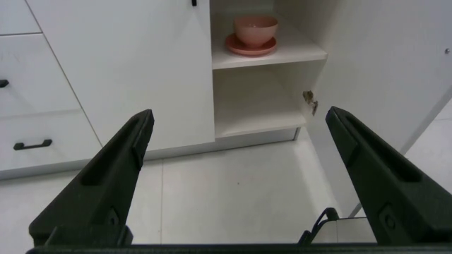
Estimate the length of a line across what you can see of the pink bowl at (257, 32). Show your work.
True size ≈ 11.9 cm
Edges: (235, 32), (275, 32)
Size in the image = 275 - 235 = 40 px
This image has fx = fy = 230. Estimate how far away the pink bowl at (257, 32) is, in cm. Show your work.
Depth = focal length × true size / size in the image = 230 × 11.9 / 40 = 68.4 cm
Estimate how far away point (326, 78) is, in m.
0.737
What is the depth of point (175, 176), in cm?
83.4
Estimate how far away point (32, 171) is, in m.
0.817
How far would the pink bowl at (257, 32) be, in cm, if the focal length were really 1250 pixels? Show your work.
Depth = focal length × true size / size in the image = 1250 × 11.9 / 40 = 371.9 cm
